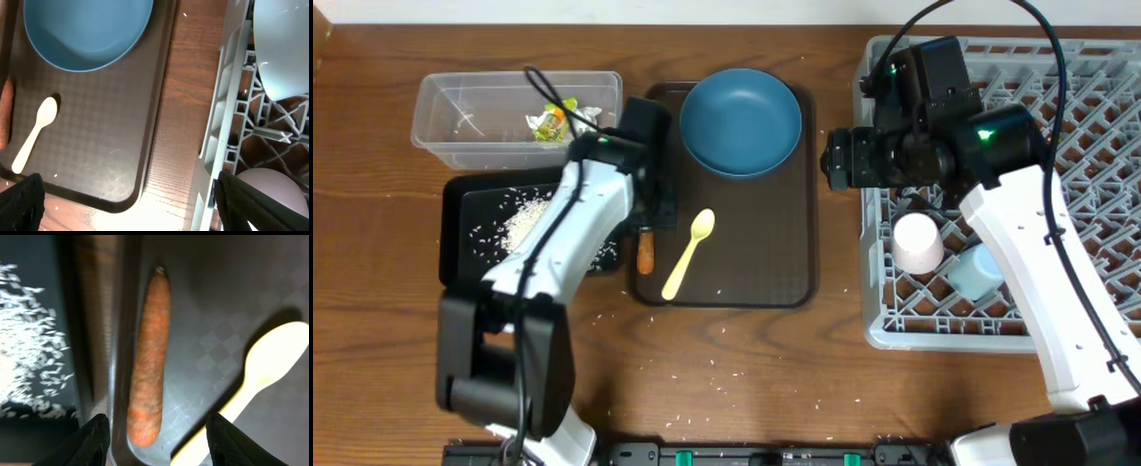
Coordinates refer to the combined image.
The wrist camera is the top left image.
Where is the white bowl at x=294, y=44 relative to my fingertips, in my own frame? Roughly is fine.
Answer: right by 0.14 m, then up by 0.05 m, then forward by 0.11 m
